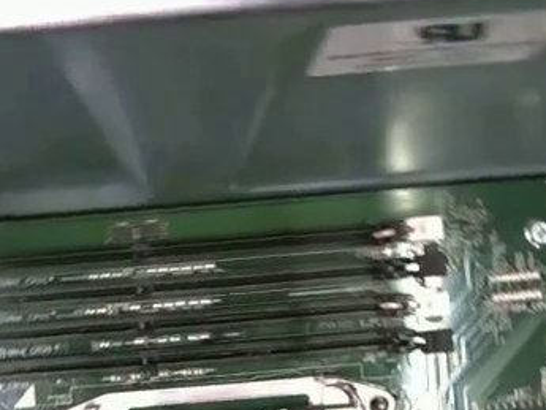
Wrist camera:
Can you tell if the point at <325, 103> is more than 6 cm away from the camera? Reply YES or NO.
YES
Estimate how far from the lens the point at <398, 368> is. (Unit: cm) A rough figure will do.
Depth: 19 cm.
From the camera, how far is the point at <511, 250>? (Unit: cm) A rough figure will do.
The point at <511, 250> sits about 20 cm away.
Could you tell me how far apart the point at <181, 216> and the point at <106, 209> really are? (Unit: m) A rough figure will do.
It comes to 0.02 m.
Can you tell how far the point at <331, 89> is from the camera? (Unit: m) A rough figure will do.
Somewhere near 0.10 m.
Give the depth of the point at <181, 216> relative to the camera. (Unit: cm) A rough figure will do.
Depth: 18 cm.
